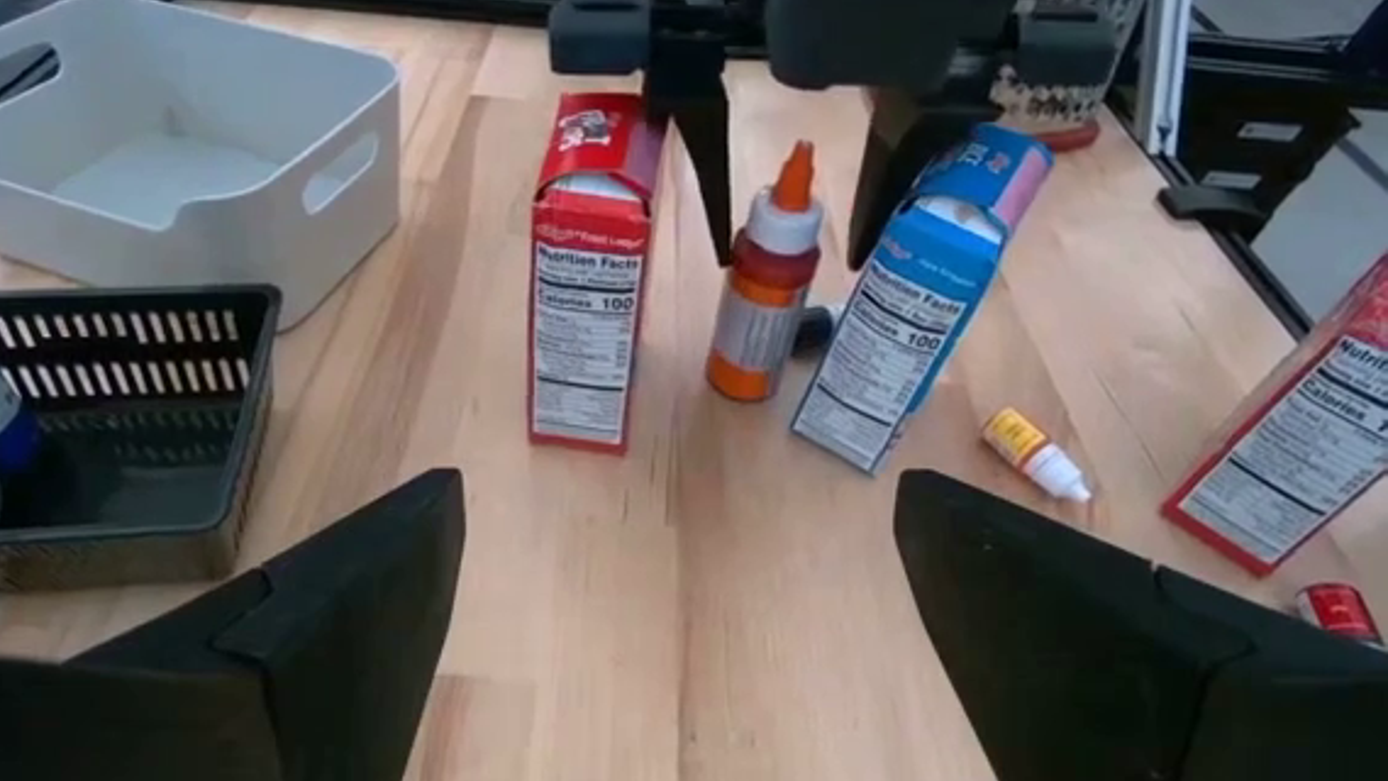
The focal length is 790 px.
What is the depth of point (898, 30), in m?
0.199
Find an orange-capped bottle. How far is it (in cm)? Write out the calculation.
Position in the image: (767, 279)
Edges: (733, 261), (811, 280)
Size in the image = √((811 - 733)² + (280 - 261)²) = 80 px
True size ≈ 3.1 cm
Distance = focal length · true size / size in the image = 790 · 3.1 / 80 = 30.6 cm
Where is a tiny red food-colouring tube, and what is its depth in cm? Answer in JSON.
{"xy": [1330, 606], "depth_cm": 28.7}
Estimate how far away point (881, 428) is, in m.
0.311
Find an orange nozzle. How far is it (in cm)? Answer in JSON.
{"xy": [794, 184], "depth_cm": 28.7}
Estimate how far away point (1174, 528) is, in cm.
32.6
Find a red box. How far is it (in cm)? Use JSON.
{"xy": [603, 142], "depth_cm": 25.8}
